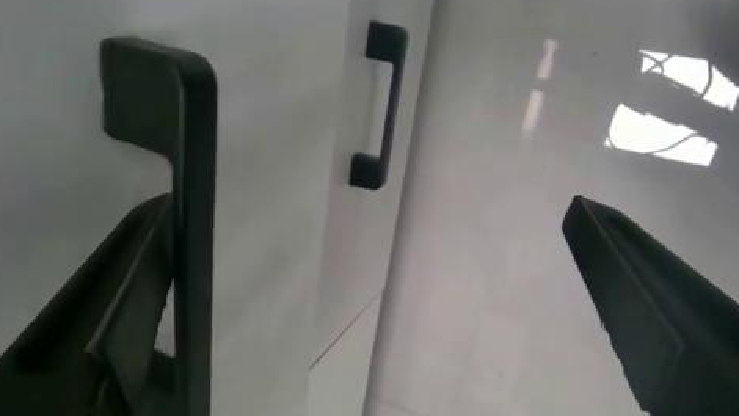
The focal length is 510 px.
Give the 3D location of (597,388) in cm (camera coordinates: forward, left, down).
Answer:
(53.0, -23.7, 18.8)

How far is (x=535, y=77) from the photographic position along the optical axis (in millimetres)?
488

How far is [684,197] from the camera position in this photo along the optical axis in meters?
0.457

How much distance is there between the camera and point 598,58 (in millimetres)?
462

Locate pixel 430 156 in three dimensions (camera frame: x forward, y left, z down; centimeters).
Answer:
(55.0, -6.4, -5.4)

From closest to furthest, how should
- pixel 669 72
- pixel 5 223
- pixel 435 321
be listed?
pixel 5 223 < pixel 669 72 < pixel 435 321

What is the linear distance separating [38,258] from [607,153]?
18.36 inches

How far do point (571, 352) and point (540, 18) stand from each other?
1.086ft

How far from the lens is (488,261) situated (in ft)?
1.801

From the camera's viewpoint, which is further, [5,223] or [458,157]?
[458,157]

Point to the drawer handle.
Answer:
(189, 234)

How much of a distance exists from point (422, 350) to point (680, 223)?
11.93 inches

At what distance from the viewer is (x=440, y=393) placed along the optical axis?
2.019ft

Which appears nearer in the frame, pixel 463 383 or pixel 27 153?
pixel 27 153

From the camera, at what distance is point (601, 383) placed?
1.728ft

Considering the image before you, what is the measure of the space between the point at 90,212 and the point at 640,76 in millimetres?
455

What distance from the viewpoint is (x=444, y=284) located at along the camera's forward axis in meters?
0.579

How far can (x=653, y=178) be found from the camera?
46.5 centimetres
